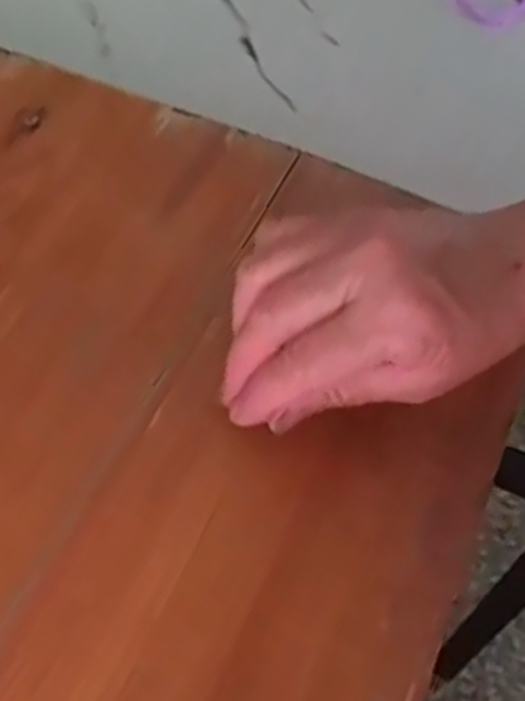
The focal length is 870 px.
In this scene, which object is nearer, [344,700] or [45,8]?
[344,700]

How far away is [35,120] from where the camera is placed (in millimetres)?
457

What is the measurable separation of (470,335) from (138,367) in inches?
5.51

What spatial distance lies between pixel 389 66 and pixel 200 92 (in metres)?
0.172

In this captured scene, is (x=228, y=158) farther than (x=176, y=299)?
Yes

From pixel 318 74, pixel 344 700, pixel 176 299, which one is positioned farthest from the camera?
pixel 318 74

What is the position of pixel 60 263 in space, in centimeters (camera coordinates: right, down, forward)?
(-9.5, -4.1, 40.6)

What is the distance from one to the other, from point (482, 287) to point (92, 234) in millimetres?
189

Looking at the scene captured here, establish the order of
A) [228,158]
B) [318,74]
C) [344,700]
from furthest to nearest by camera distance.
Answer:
[318,74] > [228,158] > [344,700]

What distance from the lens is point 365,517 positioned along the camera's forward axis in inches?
14.28

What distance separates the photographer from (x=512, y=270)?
12.91 inches

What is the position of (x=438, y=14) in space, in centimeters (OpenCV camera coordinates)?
(12.5, -24.0, 62.5)

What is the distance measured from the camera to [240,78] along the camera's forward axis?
57.1 cm

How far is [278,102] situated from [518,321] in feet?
0.936

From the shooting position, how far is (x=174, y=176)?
17.11 inches

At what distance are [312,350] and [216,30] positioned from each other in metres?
0.352

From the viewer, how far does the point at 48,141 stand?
45.1cm

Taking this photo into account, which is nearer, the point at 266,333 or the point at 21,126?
the point at 266,333

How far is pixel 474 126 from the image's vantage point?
641mm

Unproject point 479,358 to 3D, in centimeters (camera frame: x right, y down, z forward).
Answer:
(7.9, 0.2, 32.9)

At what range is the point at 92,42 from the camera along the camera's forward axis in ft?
1.929

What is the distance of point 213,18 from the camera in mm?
593

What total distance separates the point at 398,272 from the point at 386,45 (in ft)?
1.409
